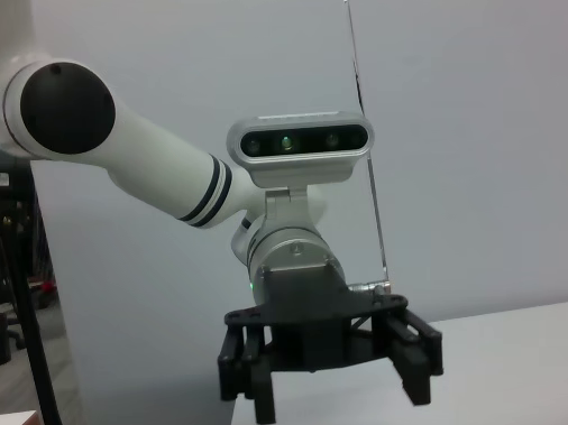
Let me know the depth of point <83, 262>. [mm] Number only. 882
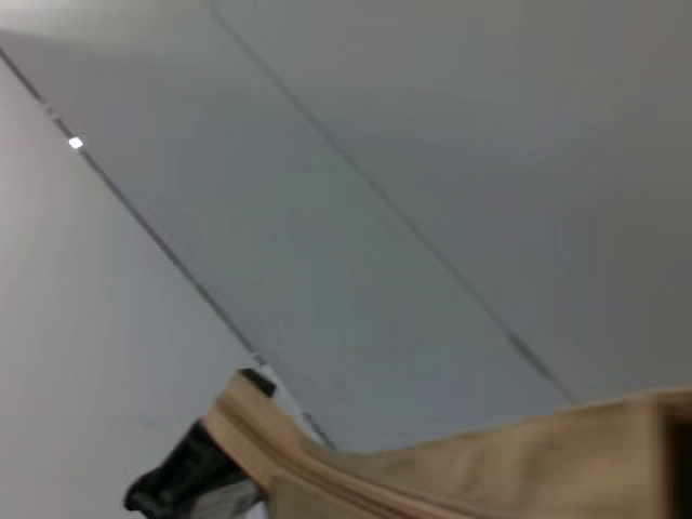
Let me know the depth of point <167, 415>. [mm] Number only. 847
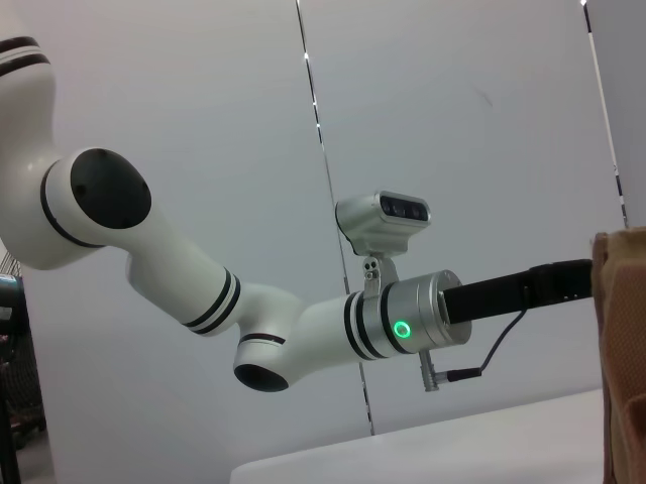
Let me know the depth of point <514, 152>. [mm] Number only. 859
